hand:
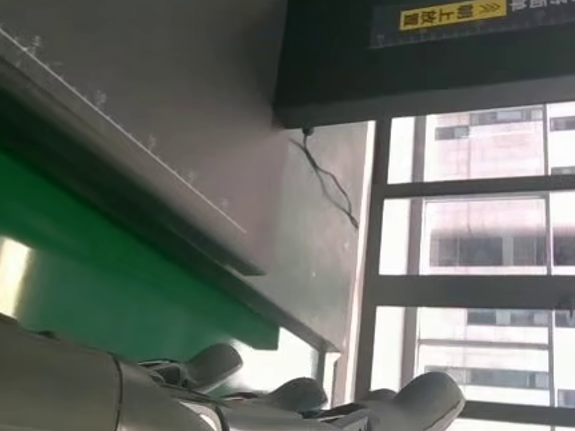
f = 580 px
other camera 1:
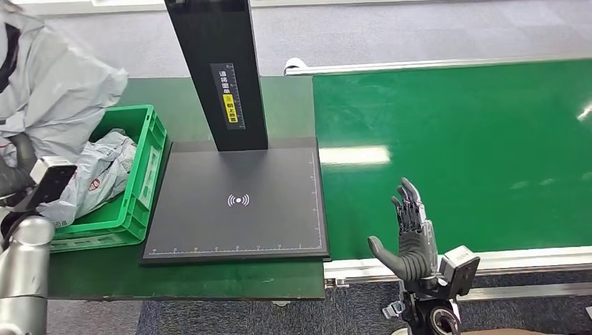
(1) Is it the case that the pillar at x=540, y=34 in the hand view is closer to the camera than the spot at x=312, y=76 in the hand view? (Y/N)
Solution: Y.
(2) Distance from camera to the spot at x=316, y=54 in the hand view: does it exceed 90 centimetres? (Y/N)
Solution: N.
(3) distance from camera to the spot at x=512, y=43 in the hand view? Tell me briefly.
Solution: That's 48.0 centimetres.
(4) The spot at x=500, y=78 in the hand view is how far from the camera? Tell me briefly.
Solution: Depth: 47.4 centimetres.
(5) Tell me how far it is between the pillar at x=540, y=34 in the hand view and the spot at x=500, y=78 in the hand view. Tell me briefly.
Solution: Approximately 4.9 centimetres.
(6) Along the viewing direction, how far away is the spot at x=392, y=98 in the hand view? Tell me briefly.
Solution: 51.1 centimetres.
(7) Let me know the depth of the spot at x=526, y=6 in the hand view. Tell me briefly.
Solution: Close to 48.8 centimetres.
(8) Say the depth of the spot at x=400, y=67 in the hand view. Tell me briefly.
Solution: It's 51.4 centimetres away.
